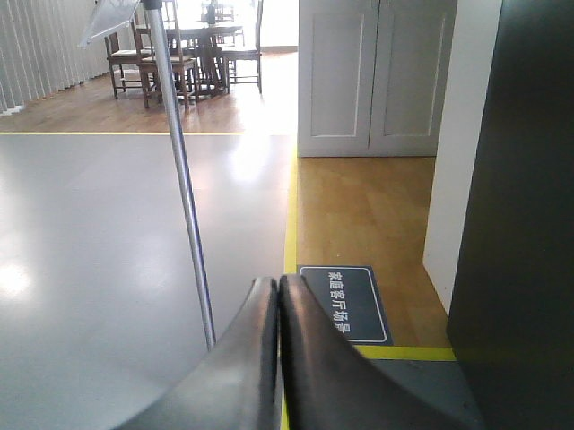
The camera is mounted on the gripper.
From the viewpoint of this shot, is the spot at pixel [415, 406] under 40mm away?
nope
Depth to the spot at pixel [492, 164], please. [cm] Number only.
105.8
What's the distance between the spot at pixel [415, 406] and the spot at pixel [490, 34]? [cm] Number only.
131.6
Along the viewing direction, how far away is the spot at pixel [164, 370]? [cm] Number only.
132.0
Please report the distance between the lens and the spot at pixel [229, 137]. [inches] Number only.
135.9
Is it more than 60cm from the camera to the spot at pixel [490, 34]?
yep
